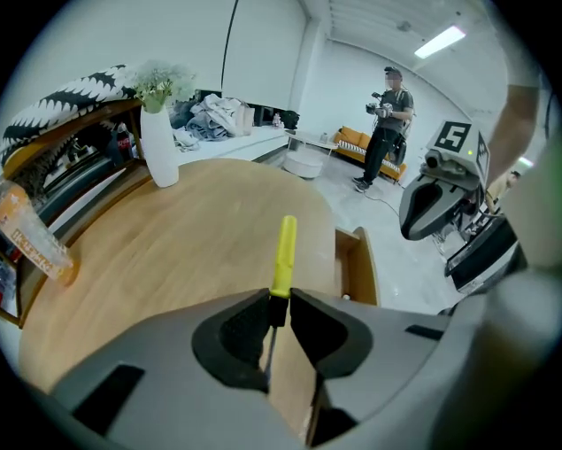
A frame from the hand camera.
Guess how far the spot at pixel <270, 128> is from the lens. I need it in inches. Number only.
65.8
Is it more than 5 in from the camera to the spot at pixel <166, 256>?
Yes
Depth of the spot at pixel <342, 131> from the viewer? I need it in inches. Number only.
101.7
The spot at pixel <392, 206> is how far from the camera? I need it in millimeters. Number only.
1590
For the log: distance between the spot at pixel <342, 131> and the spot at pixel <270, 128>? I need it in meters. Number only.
1.997
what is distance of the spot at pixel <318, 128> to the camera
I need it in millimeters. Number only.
2767
